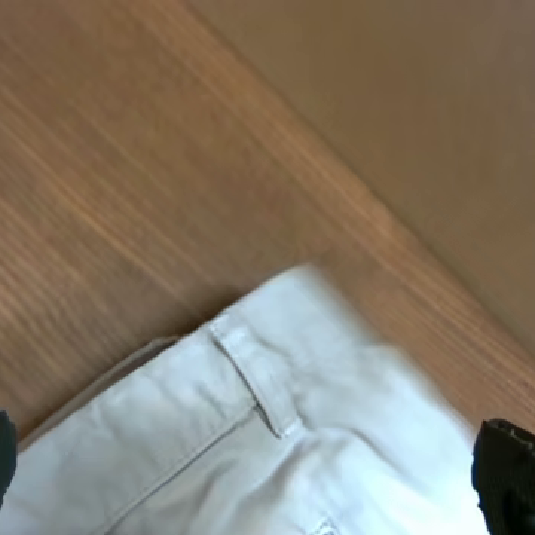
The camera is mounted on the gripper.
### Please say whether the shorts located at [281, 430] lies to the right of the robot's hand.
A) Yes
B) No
A

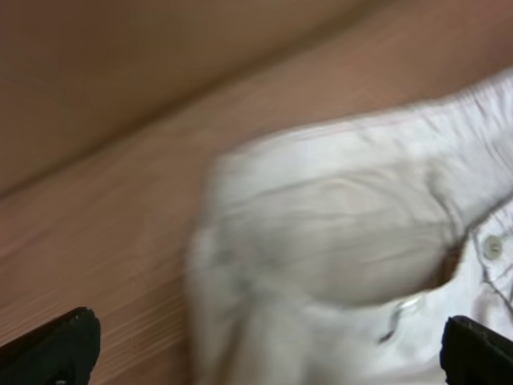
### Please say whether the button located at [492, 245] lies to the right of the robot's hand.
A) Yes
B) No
A

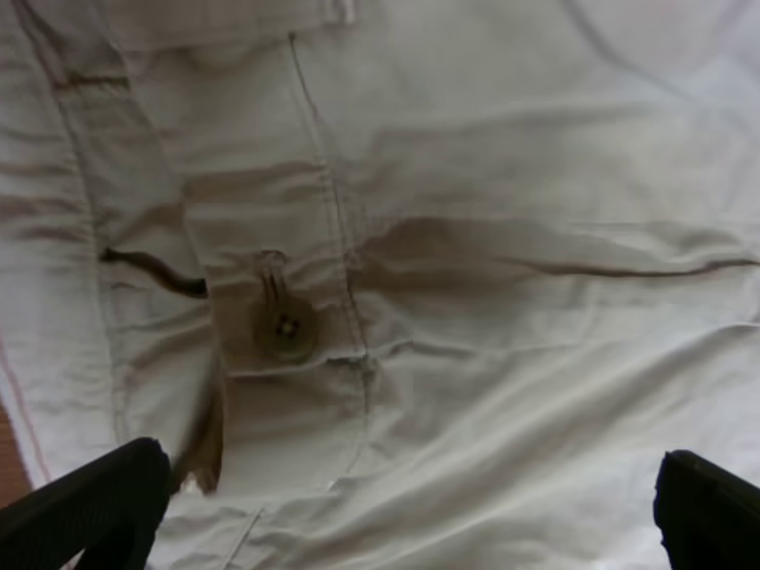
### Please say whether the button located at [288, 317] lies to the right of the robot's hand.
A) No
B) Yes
A

